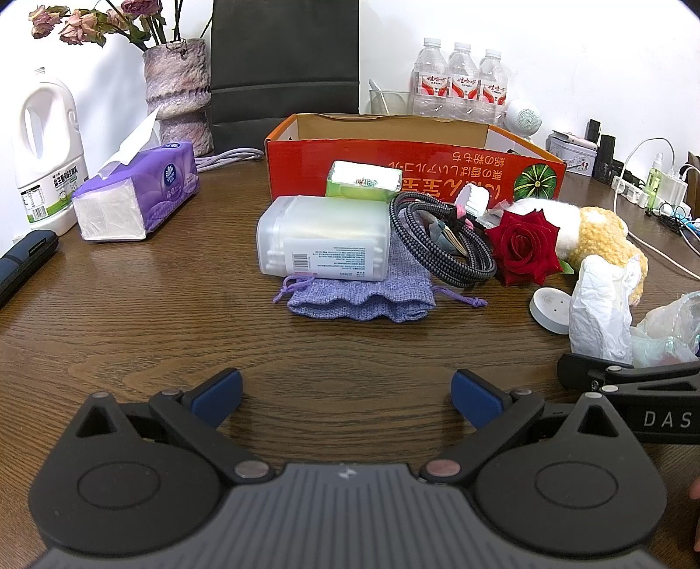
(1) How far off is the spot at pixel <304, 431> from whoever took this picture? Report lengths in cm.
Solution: Approximately 13.7 cm.
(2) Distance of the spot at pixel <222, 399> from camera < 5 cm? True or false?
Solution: False.
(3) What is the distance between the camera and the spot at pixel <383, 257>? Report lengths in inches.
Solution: Approximately 7.8 in.
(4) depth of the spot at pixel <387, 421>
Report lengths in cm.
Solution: Approximately 14.2 cm.
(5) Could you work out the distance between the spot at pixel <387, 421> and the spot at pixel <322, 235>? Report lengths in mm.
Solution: Approximately 113 mm.
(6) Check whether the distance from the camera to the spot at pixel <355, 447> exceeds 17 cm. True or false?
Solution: False.
